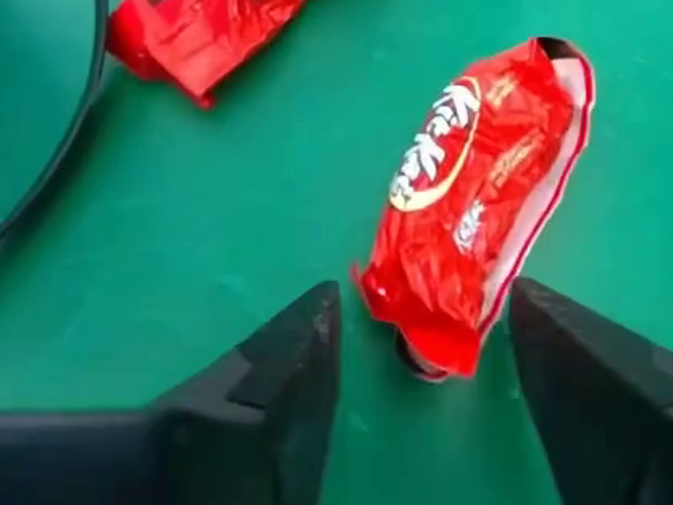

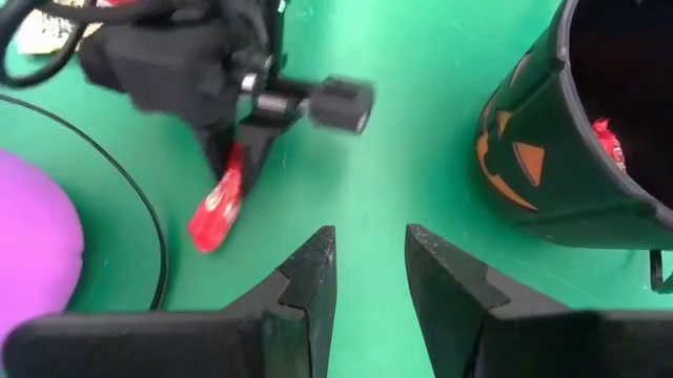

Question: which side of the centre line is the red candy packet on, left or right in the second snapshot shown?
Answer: Left

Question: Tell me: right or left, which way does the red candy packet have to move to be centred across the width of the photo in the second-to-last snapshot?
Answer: Left

